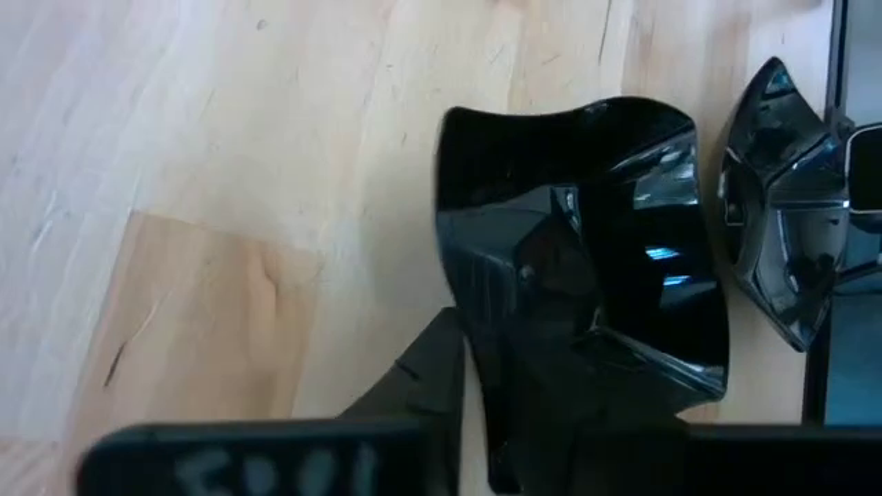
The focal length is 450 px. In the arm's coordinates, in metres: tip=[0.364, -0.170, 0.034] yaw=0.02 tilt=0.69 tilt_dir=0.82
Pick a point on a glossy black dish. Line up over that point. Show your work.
Glossy black dish: pixel (576, 256)
Going straight down, the gripper lands at: (447, 327)
Offset right in the picture ≈ 0.021 m
Offset up in the picture ≈ 0.018 m
Picture right, in the arm's axes = (cos(yaw), sin(yaw)) = (cos(0.02), sin(0.02)) = (1.000, 0.020)
Picture up, in the arm's axes = (-sin(yaw), cos(yaw)) = (-0.020, 1.000)
Move = offset right × picture right + offset up × picture up = 0.021 × (1.000, 0.020) + 0.018 × (-0.020, 1.000) = (0.021, 0.018) m
New position = tip + move = (0.364, -0.170) + (0.021, 0.018) = (0.385, -0.152) m
Length of the move = √(0.021² + 0.018²) = 0.028 m
Lined up before the move (within 0.02 m)? 0.028 ≥ 0.02, so no
